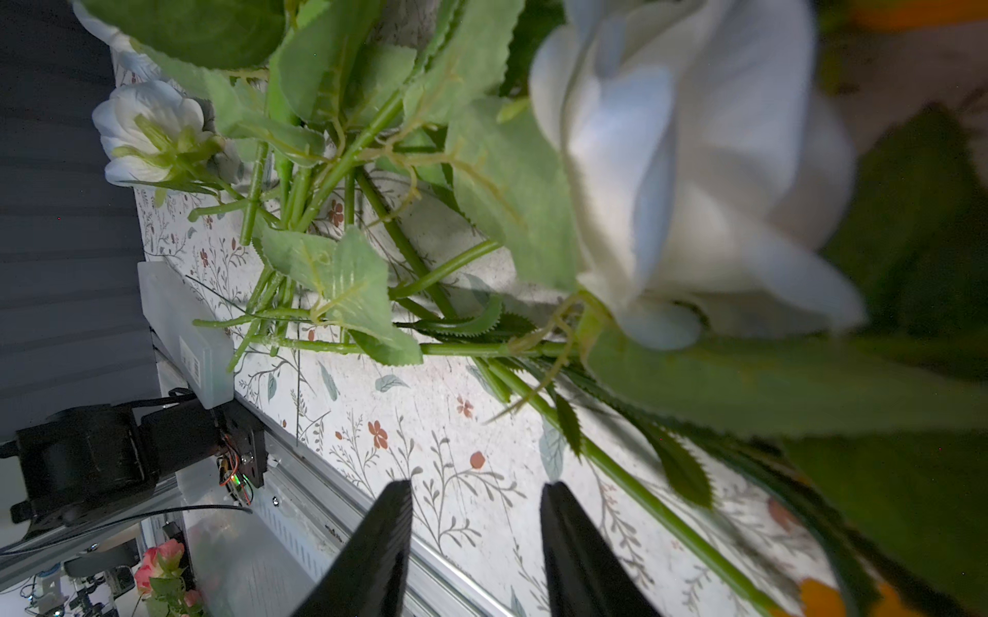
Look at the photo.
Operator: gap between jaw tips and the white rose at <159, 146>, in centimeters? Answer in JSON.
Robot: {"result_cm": 33.5}
